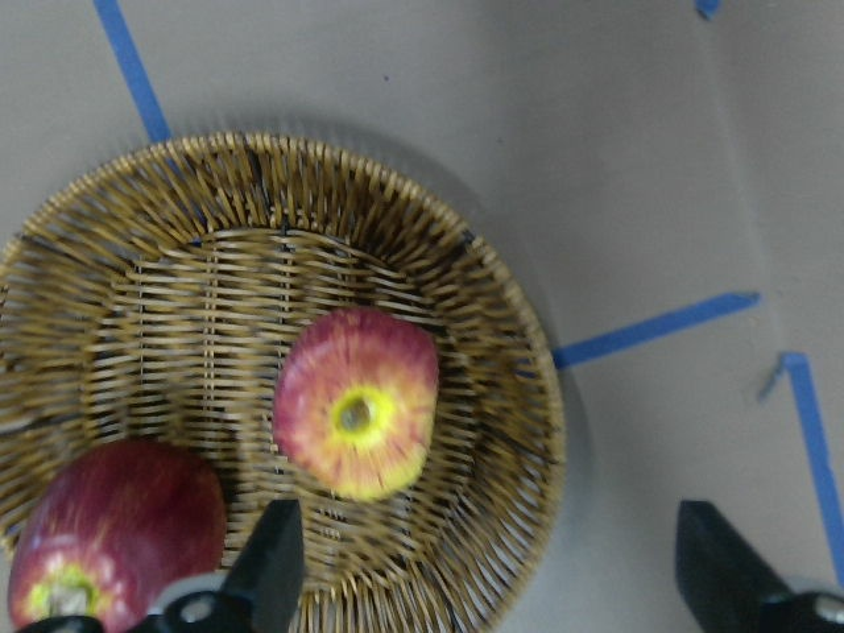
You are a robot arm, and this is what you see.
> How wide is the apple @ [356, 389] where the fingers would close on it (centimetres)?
5.6cm
